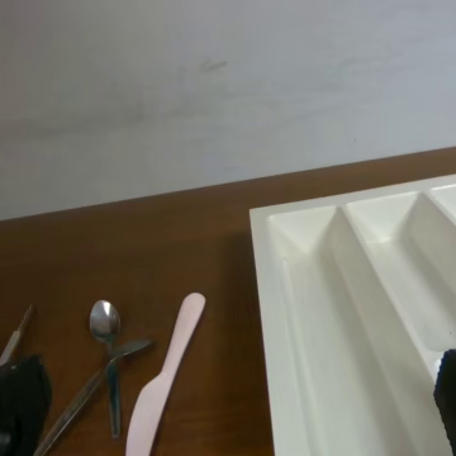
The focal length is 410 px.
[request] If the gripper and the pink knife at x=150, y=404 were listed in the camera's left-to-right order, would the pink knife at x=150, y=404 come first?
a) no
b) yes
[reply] b) yes
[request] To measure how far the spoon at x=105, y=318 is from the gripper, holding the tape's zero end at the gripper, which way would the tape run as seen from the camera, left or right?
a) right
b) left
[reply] b) left
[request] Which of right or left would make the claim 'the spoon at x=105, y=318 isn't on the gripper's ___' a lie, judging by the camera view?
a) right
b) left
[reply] b) left
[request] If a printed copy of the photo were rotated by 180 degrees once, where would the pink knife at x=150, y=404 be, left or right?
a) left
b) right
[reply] b) right
